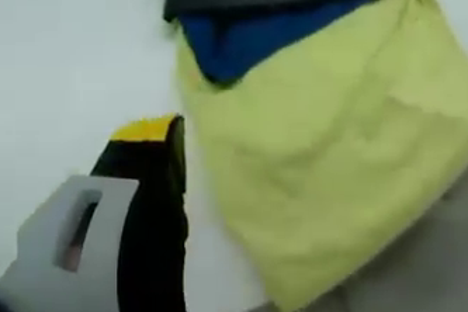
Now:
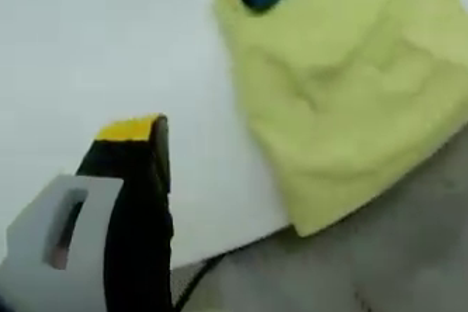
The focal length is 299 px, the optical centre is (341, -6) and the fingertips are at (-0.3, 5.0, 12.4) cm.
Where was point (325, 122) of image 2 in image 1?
[303, 207]
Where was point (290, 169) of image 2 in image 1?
[266, 258]
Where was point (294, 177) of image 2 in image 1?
[271, 265]
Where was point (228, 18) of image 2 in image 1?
[191, 97]
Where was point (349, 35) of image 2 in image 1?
[329, 102]
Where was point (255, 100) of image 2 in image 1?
[224, 191]
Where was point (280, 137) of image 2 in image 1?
[254, 228]
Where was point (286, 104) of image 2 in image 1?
[258, 193]
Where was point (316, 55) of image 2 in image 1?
[291, 136]
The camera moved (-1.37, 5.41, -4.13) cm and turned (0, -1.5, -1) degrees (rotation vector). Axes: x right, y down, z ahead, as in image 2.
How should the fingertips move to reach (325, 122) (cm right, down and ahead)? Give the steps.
Match in image 1: (303, 207)
Lens distortion: too large to triangulate
Estimated depth ≈ 22.2 cm
Right of the camera ≈ -1.3 cm
Down from the camera ≈ 10.2 cm
From the fingertips = (right, down, depth) − fingertips = (-1.3, 10.2, 22.2) − (-0.3, 5.0, 12.4) = (-1.0, 5.2, 9.8) cm
Would the fingertips close on that exact spot? no
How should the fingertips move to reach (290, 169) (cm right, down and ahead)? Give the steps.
Match in image 1: (266, 258)
Lens distortion: too large to triangulate
Estimated depth ≈ 17.8 cm
Right of the camera ≈ -3.5 cm
Down from the camera ≈ 12.0 cm
From the fingertips = (right, down, depth) − fingertips = (-3.5, 12.0, 17.8) − (-0.3, 5.0, 12.4) = (-3.2, 7.0, 5.4) cm
Would the fingertips close on that exact spot? no
